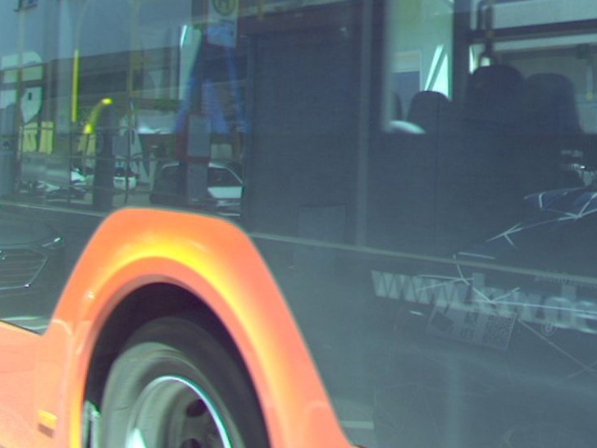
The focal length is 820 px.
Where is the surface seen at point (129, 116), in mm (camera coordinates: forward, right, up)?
(2709, -530, 343)

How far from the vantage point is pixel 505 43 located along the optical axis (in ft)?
5.03

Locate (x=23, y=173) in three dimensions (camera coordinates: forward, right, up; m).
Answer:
(3.16, -0.98, 0.19)

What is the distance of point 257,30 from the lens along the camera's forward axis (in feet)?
7.25

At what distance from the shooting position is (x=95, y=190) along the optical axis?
22.4 feet

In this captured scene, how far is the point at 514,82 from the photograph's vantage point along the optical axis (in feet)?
5.19

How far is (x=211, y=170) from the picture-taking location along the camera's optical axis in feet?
21.7

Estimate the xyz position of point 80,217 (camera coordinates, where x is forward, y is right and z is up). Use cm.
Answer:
(700, -171, 8)

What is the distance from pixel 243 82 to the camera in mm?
2514

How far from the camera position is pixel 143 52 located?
2669 millimetres

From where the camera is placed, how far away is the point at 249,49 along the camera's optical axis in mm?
2221

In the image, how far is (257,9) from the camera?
2227mm
